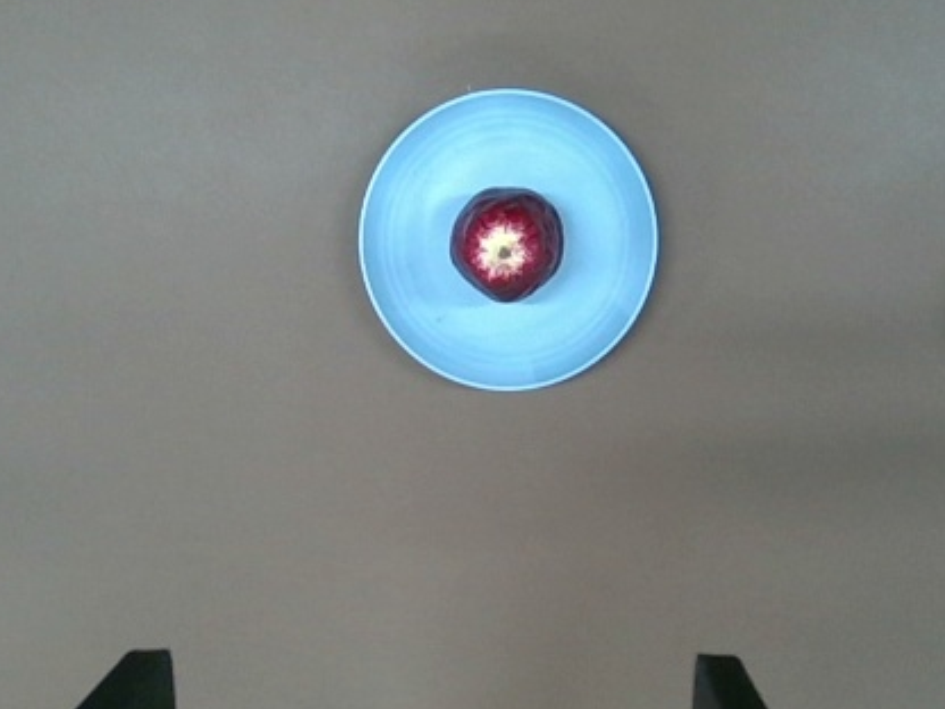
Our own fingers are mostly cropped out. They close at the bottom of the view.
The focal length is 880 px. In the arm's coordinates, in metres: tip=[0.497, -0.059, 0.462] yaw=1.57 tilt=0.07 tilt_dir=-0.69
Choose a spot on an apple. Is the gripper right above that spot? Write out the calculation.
Apple: at (509, 228)
Going straight down, the gripper lands at: (505, 368)
Gap right in the image ≈ 0.007 m
Gap up in the image ≈ 0.095 m
Image right, in the arm's axes = (cos(yaw), sin(yaw)) = (cos(1.57), sin(1.57)) = (0.001, 1.000)
Image up, in the arm's axes = (-sin(yaw), cos(yaw)) = (-1.000, 0.001)
Move = gap right × image right + gap up × image up = 0.007 × (0.001, 1.000) + 0.095 × (-1.000, 0.001) = (-0.095, 0.007) m
Target = tip + move = (0.497, -0.059) + (-0.095, 0.007) = (0.402, -0.052) m
Distance to move = √((-0.095)² + 0.007²) = 0.095 m
Lined up (within 0.02 m)? 0.095 ≥ 0.02, so no
